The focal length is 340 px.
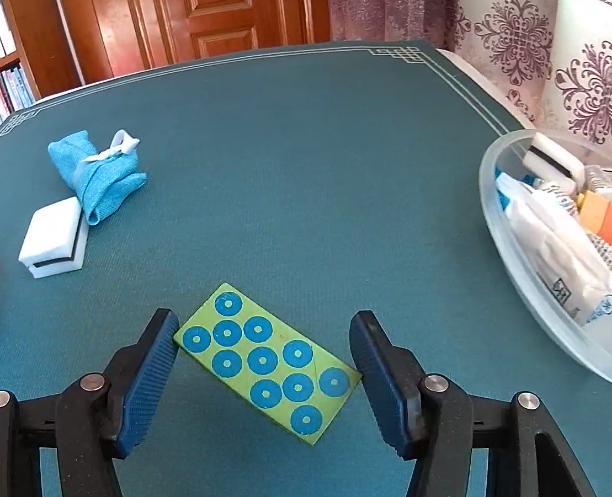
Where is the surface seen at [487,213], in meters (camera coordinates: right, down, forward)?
(0.104, -0.018, 0.173)

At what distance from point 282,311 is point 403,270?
0.073 metres

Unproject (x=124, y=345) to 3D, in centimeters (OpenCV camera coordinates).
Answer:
(-9.9, 5.6, 16.5)

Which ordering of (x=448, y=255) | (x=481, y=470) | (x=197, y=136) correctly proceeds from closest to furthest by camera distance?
(x=481, y=470) < (x=448, y=255) < (x=197, y=136)

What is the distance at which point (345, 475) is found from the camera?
12.4 centimetres

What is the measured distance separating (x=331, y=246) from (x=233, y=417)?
114 millimetres

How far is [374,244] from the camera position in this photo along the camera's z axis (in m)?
0.206

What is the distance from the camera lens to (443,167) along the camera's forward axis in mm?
252

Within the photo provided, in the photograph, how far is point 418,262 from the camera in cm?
19.6

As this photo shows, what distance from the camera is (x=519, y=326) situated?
0.531 feet

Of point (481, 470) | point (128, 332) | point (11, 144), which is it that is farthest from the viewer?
point (11, 144)

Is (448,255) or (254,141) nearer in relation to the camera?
(448,255)

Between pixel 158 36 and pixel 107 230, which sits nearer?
pixel 107 230

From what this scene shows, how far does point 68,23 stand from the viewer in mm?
698

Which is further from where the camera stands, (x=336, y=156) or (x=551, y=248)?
(x=336, y=156)

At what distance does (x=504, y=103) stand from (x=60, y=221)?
1.518 ft

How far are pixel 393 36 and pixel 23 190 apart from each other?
58.2 centimetres

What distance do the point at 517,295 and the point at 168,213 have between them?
0.791ft

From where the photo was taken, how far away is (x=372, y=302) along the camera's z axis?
0.591 ft

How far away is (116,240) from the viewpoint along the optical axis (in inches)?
8.51

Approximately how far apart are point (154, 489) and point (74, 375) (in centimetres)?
8.1

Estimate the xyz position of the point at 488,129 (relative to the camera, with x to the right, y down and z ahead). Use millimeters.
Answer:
(187, -114, 291)

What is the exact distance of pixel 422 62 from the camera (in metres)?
0.403
